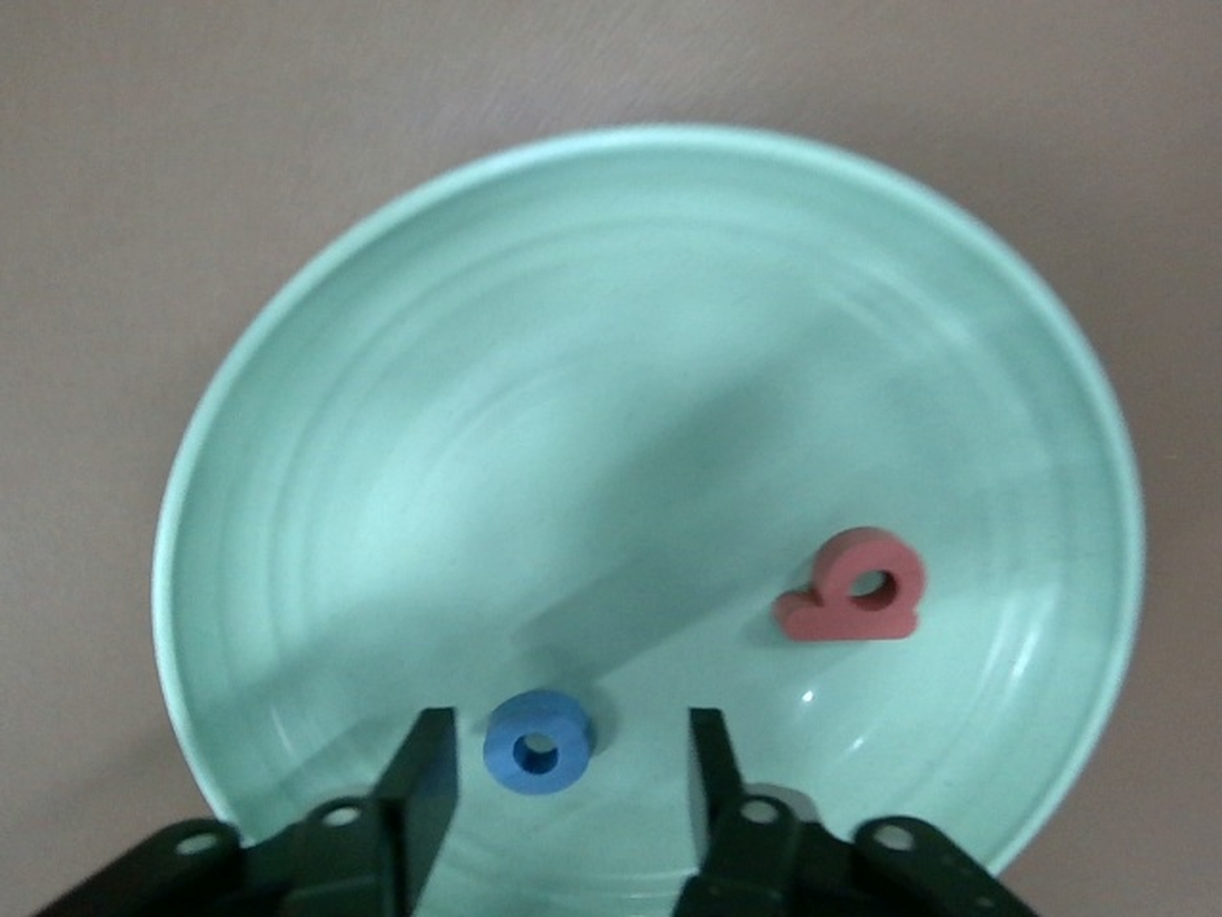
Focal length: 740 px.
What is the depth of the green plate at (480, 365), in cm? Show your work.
Actual size ≈ 19.0 cm
Edge pixels: (161, 521), (1142, 521)
Size in the image = 1142 − 161 = 981 px
Distance = focal length × actual size / size in the image = 740 × 19.0 / 981 = 14.3 cm
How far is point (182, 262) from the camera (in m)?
0.147
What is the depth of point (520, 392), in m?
0.154
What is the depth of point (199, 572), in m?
0.143
